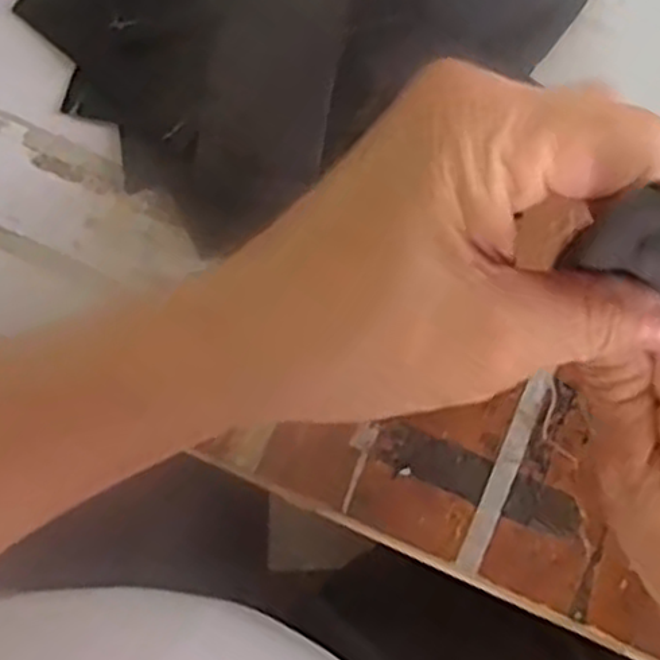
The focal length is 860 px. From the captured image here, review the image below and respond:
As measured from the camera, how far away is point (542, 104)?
0.520ft

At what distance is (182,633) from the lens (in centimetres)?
37.5

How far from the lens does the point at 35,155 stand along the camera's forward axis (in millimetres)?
405

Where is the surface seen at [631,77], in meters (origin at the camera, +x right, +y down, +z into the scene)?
(0.140, -0.117, 0.377)

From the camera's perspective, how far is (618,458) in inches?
8.79

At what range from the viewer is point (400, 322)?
0.553 ft

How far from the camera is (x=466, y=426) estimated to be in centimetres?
36.2

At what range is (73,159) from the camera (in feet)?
1.316

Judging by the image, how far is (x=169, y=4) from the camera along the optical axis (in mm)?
389

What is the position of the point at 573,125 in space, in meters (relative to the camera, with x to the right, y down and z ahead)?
(0.047, -0.039, 0.159)

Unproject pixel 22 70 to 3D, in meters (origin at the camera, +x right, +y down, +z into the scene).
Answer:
(-0.142, -0.121, 0.405)

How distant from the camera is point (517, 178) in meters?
0.161
